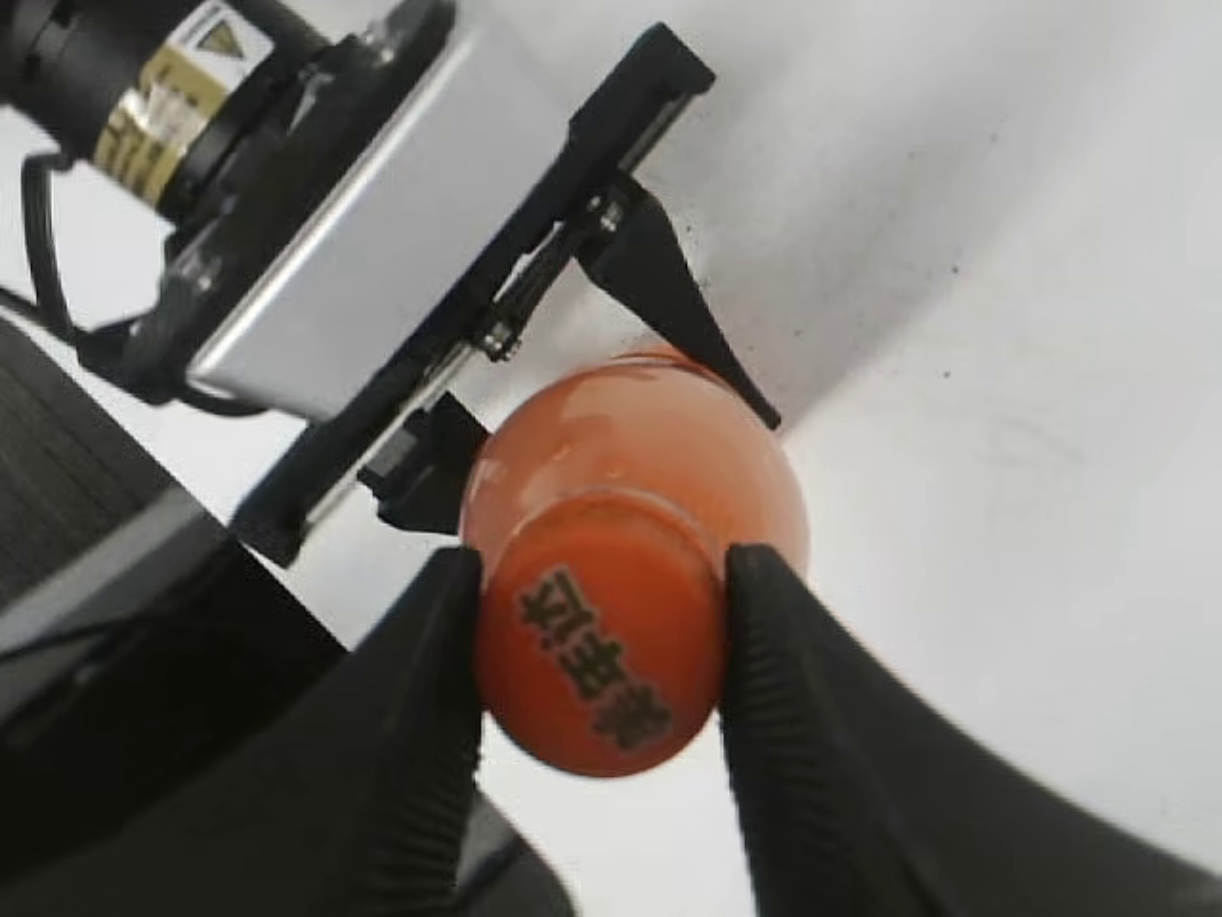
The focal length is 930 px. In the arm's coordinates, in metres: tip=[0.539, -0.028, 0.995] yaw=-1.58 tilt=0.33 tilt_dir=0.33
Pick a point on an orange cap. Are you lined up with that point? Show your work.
Orange cap: at (606, 656)
Going straight down, the gripper lands at: (606, 620)
Error right in the image ≈ 0.002 m
Error up in the image ≈ 0.001 m
Image right, in the arm's axes = (cos(yaw), sin(yaw)) = (cos(-1.58), sin(-1.58)) = (-0.009, -1.000)
Image up, in the arm's axes = (-sin(yaw), cos(yaw)) = (1.000, -0.009)
Move = error right × image right + error up × image up = 0.002 × (-0.009, -1.000) + 0.001 × (1.000, -0.009) = (0.001, -0.002) m
New position = tip + move = (0.539, -0.028) + (0.001, -0.002) = (0.540, -0.030) m
Length of the move = √(0.001² + (-0.002)²) = 0.002 m
Lined up (within 0.02 m)? 0.002 < 0.02, so yes
